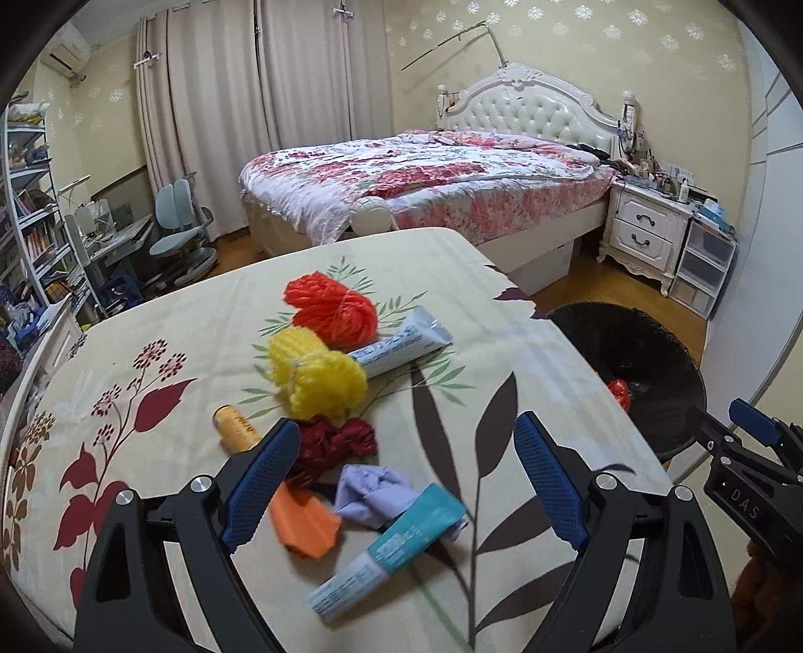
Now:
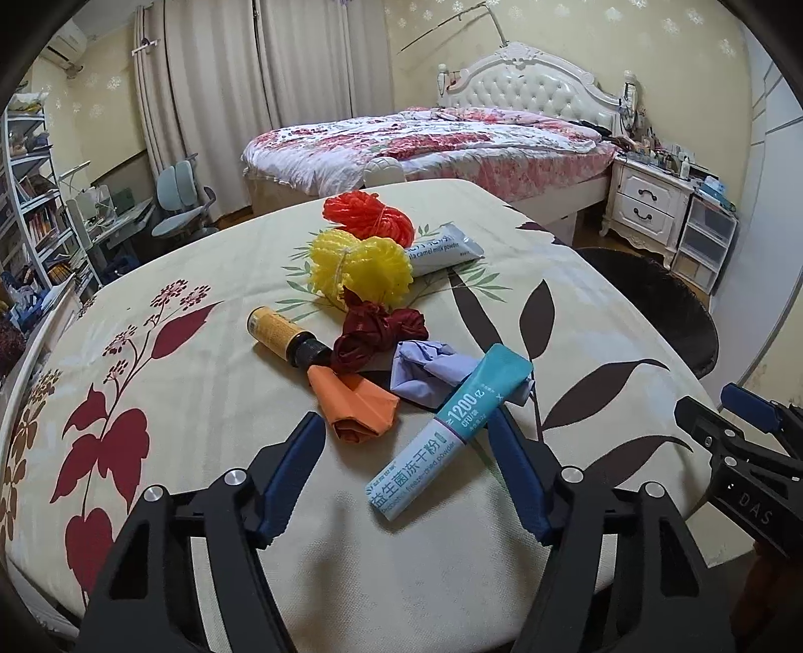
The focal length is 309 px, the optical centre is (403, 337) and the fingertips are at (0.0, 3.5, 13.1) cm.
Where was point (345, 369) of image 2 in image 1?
[296, 485]
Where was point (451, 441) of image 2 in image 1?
[378, 573]
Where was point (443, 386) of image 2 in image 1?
[381, 516]
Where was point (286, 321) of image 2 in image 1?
[245, 428]
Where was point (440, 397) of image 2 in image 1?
[379, 522]
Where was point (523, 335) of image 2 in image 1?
[477, 448]
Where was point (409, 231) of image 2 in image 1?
[372, 319]
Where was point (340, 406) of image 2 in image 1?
[285, 530]
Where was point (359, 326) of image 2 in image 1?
[306, 452]
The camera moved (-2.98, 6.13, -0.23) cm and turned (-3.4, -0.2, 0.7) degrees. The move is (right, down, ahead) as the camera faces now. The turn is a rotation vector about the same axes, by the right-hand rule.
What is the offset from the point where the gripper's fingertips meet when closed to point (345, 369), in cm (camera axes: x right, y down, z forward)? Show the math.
Match in image 1: (296, 485)
Lens distortion: too large to triangulate
Estimated depth: about 16.2 cm
Right of the camera = (x - centre x) * depth / focal length = (345 - 403) * 16.2 / 309 = -3.0 cm
Down from the camera = (y - centre y) * depth / focal length = (369 - 337) * 16.2 / 309 = 1.7 cm
From the fingertips = (right, down, depth) - fingertips = (-3.0, 1.7, 16.2) - (0.0, 3.5, 13.1) = (-3.0, -1.8, 3.1) cm
If I closed now, would that point be between the fingertips? no
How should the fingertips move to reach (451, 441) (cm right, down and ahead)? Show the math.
Match in image 1: (378, 573)
Lens distortion: too large to triangulate
Estimated depth: about 12.2 cm
Right of the camera: about 2.0 cm
Down from the camera: about 4.3 cm
From the fingertips = (right, down, depth) - fingertips = (2.0, 4.3, 12.2) - (0.0, 3.5, 13.1) = (2.0, 0.8, -0.9) cm
If I closed now, would that point be between the fingertips? yes
